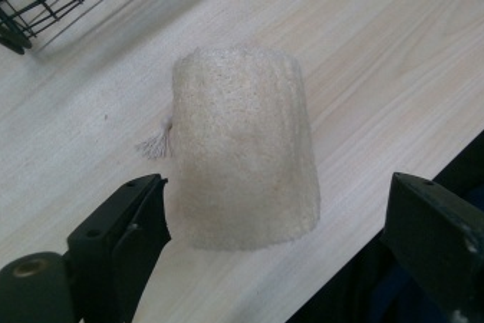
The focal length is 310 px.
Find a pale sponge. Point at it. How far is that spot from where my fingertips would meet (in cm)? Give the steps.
Where the fingertips would meet: at (272, 193), depth ≈ 11.4 cm
Pale sponge: at (246, 175), depth ≈ 11.8 cm
Ahead = object depth - fingertip depth = 11.8 - 11.4 = 0.4 cm
Right of the fingertips ≈ -0.9 cm
Down from the fingertips ≈ -0.6 cm
Distance = sqrt(ahead^2 + right^2 + down^2) = sqrt(0.4^2 + (-0.9)^2 + (-0.6)^2) = 1.2 cm
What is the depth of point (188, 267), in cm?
18.0
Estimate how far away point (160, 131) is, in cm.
16.7
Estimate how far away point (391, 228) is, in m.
0.091
